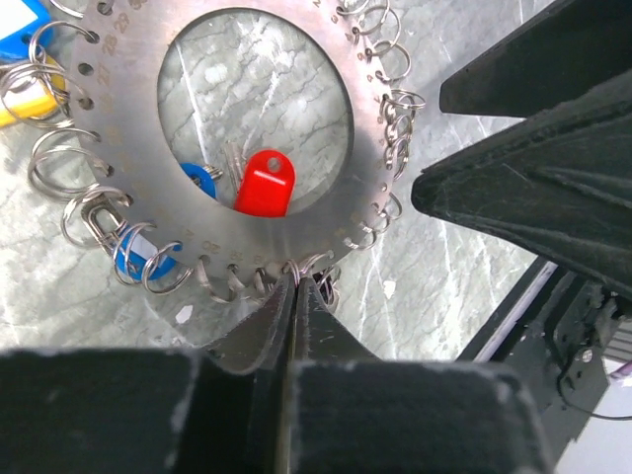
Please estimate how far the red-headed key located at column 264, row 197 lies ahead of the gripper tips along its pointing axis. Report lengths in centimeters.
3
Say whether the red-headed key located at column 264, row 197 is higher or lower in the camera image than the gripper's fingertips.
Higher.
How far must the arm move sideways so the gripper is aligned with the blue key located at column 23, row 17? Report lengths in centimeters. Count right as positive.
-9
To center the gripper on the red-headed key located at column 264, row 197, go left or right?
left
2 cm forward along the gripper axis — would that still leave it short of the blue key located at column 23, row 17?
Yes.
